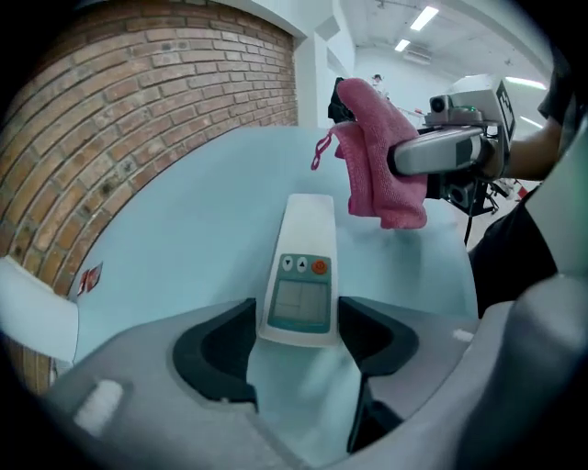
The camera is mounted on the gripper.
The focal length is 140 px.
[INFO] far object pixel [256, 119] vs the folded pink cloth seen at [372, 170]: Pixel [256, 119].
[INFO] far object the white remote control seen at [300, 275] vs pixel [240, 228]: Pixel [240, 228].
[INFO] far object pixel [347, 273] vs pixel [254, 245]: Pixel [254, 245].
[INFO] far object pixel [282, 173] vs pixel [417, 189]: Pixel [282, 173].
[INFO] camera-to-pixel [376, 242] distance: 14.1cm.
